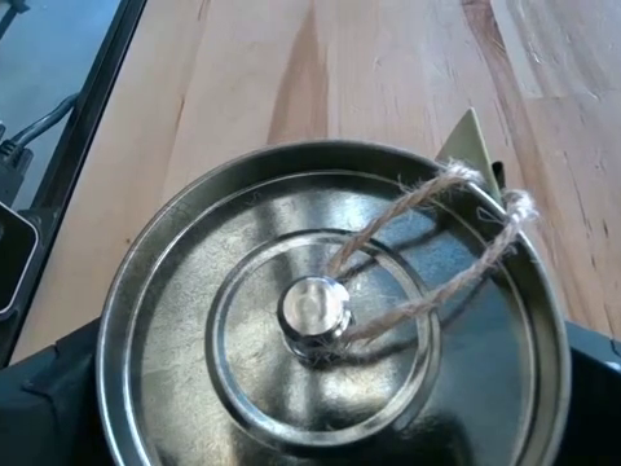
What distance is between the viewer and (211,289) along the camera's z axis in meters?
0.083

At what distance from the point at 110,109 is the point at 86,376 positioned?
0.715 ft

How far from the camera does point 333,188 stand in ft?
0.297

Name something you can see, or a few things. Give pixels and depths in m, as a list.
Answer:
- squat silver holder [316,311]: 0.071 m

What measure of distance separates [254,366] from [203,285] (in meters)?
0.020

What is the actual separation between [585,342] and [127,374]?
8.1cm

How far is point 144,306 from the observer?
8.0 cm

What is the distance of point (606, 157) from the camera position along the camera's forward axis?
184 millimetres

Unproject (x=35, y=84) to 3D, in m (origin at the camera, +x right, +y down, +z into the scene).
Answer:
(-1.152, -0.621, 1.673)

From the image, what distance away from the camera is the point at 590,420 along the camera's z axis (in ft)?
0.228

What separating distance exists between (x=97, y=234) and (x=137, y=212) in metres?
0.022

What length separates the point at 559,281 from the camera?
6.26 inches

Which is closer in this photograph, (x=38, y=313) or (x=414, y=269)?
(x=414, y=269)

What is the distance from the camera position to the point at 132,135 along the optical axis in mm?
228

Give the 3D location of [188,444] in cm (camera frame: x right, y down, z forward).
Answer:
(-2.0, 3.5, 6.8)

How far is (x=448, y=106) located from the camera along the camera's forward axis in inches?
8.22

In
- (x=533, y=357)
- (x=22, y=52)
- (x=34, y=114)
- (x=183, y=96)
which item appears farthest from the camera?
(x=22, y=52)

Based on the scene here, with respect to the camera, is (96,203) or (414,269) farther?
(96,203)
